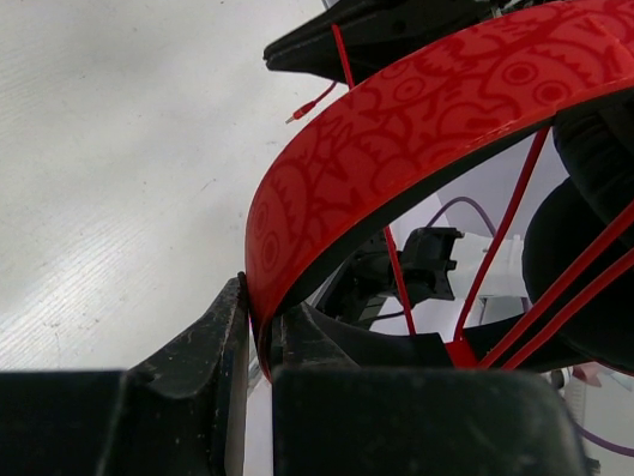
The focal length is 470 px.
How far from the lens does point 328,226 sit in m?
0.093

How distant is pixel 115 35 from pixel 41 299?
24.0 cm

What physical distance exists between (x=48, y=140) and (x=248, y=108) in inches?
9.16

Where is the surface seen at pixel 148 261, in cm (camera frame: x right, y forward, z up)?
(-15.3, 41.6, -2.2)

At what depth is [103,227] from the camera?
385 millimetres

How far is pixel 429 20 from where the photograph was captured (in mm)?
251

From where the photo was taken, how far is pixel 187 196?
1.496 ft

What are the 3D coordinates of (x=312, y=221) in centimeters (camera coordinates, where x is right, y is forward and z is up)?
(-0.1, 9.7, 0.3)

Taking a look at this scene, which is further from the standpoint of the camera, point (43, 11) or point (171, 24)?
point (171, 24)

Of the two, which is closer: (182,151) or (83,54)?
(83,54)

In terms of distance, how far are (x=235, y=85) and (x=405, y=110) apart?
1.521 feet

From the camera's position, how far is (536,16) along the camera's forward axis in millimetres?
96

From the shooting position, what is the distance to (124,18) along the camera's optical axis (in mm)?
416

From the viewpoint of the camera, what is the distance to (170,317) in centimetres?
43.0

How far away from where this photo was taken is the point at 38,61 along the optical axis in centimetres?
35.4

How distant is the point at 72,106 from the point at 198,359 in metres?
0.365

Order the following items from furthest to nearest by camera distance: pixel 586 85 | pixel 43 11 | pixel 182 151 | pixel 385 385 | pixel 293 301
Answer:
1. pixel 182 151
2. pixel 43 11
3. pixel 293 301
4. pixel 586 85
5. pixel 385 385

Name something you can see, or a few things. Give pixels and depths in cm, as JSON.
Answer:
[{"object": "red patterned headband", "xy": [424, 116], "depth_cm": 9.0}]
